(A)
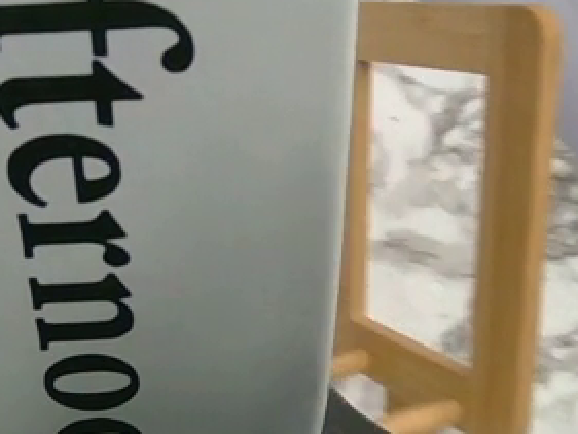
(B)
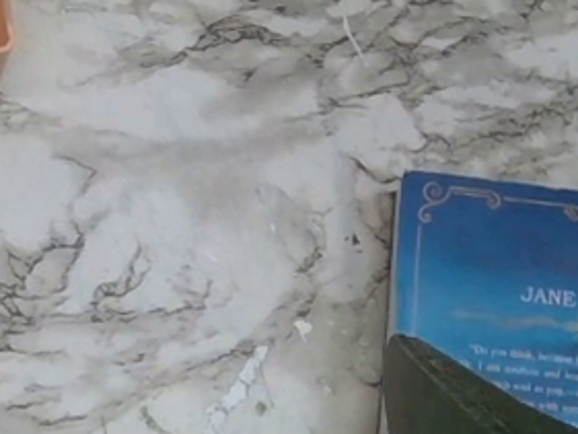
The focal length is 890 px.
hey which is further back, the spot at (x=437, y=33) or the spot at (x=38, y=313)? The spot at (x=437, y=33)
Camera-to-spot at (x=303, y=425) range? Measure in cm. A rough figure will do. 37 cm
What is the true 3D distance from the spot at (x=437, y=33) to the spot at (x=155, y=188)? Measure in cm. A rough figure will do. 16 cm
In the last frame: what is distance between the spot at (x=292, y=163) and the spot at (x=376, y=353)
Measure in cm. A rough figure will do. 9 cm
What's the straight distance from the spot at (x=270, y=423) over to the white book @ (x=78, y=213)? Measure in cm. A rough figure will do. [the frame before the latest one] 3 cm
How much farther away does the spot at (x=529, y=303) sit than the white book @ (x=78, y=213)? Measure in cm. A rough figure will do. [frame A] 33 cm
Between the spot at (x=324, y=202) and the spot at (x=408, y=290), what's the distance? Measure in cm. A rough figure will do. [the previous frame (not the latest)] 53 cm
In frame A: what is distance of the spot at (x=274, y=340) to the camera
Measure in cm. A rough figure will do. 8 cm
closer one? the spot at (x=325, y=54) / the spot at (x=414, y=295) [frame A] The spot at (x=325, y=54)
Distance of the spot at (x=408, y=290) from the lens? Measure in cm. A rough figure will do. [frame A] 60 cm
